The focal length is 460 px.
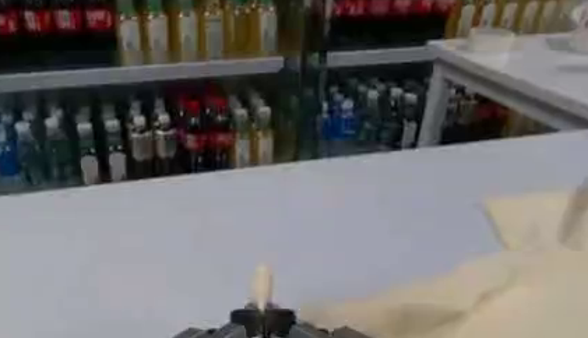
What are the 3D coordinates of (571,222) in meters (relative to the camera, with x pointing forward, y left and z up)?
(0.493, -0.274, -0.055)

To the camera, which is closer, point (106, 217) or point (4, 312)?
point (4, 312)

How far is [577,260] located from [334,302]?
0.758 feet

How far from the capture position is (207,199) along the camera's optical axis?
0.479 meters

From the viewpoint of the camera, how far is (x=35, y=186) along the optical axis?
45.92 inches

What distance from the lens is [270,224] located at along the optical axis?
17.56 inches

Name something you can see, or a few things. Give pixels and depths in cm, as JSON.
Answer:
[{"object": "shirt", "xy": [541, 331], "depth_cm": 35.2}]

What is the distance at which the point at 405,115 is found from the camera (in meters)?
1.497

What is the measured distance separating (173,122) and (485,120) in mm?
1002

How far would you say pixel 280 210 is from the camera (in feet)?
1.544

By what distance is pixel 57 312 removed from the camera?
318 millimetres

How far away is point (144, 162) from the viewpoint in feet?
4.140

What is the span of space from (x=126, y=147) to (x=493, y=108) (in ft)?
3.801

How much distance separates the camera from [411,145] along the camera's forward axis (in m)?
1.531

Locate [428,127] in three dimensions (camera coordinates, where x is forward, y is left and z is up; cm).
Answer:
(132.6, -35.8, 10.9)

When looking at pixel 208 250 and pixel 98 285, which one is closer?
pixel 98 285

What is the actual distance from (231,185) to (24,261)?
22.5 cm

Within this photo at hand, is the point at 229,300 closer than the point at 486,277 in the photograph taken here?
Yes
